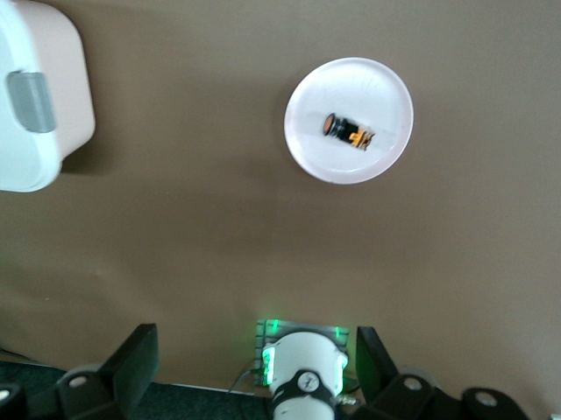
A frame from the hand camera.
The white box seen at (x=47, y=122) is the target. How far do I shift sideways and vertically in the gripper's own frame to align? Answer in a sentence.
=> The alignment correction needed for the white box seen at (x=47, y=122) in the end effector's frame is 25.9 cm to the left and 13.7 cm up.
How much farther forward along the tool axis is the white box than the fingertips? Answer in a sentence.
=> Projected onto the approach axis, the distance from the fingertips to the white box comes to 24.5 cm.
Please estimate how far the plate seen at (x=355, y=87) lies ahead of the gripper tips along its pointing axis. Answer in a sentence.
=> The forward distance from the fingertips along the gripper's pointing direction to the plate is 34.6 cm.
